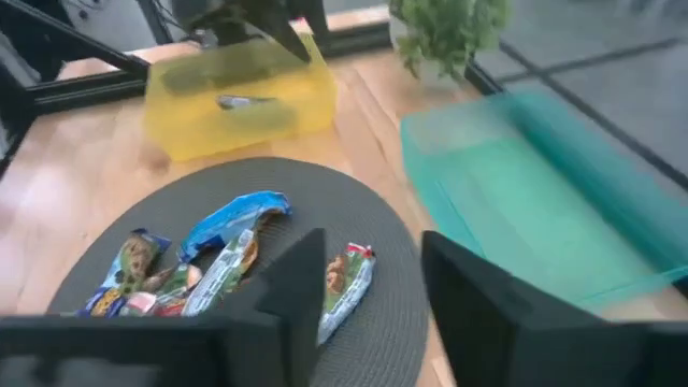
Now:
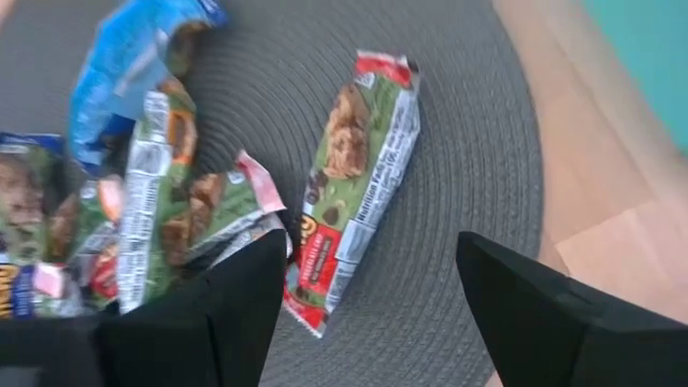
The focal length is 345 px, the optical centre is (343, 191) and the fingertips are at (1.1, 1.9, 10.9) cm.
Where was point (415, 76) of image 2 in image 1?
[373, 257]
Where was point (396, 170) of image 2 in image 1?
[355, 298]
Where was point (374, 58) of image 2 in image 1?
[356, 246]
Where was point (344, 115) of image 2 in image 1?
[335, 266]
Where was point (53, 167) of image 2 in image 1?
[156, 255]
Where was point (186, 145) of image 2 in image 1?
[250, 258]
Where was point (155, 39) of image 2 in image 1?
[258, 210]
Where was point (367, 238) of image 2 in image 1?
[332, 327]
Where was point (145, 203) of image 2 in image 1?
[221, 276]
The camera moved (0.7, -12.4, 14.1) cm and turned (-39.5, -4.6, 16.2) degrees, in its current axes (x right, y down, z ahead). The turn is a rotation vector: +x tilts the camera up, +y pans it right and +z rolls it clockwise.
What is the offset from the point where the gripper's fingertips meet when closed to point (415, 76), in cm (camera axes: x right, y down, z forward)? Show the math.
In image 1: (373, 257)
Lens distortion: small
Corrected for the turn = (373, 257) rotated by (39.5, 4.6, -16.2) degrees = (389, -13)
Parallax in y = -13 - 76 = -89 px
Pixels from centre = -13 - 191 = -204 px
Depth = (focal length * move down - pixels from centre * move ahead) / parallax = (345 * (-12.4) - (-204) * 14.1) / (-89) = (-4278 - (-2876.4)) / (-89) = -1401.6 / (-89) = 15.7 cm
Right of the camera = (x - centre x) * depth / focal length = (415 - 343) * 15.7 / 345 = 3.3 cm
Down from the camera = (y - centre y) * depth / focal length = (76 - 191) * 15.7 / 345 = -5.2 cm
Offset = (right, down, depth) - fingertips = (3.3, -5.2, 15.7) - (1.1, 1.9, 10.9) = (2.2, -7.1, 4.8) cm
If I closed now, would that point be between the fingertips? no
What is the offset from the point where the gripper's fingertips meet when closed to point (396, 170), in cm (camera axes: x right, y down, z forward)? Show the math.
In image 1: (355, 298)
Lens distortion: small
Corrected for the turn = (355, 298) rotated by (39.5, 4.6, -16.2) degrees = (380, 40)
Parallax in y = 40 - 170 = -130 px
Pixels from centre = 40 - 191 = -151 px
Depth = (focal length * move down - pixels from centre * move ahead) / parallax = (345 * (-12.4) - (-151) * 14.1) / (-130) = (-4278 - (-2129.1)) / (-130) = -2148.9 / (-130) = 16.5 cm
Right of the camera = (x - centre x) * depth / focal length = (396 - 343) * 16.5 / 345 = 2.5 cm
Down from the camera = (y - centre y) * depth / focal length = (170 - 191) * 16.5 / 345 = -1.0 cm
Offset = (right, down, depth) - fingertips = (2.5, -1.0, 16.5) - (1.1, 1.9, 10.9) = (1.4, -2.9, 5.6) cm
If I closed now, would that point be between the fingertips? no
